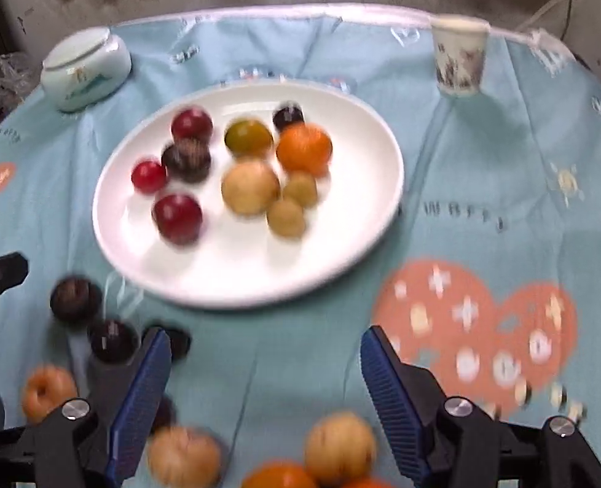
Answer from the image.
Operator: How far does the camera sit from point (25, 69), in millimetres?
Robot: It's roughly 854 mm from the lens.
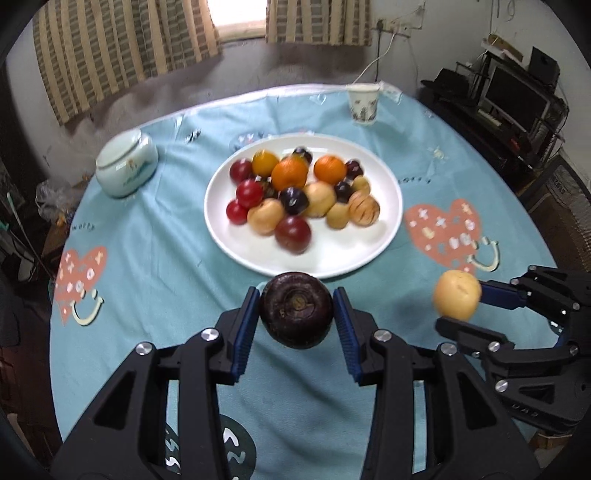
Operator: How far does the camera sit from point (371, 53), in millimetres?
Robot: It's roughly 824 mm from the lens.
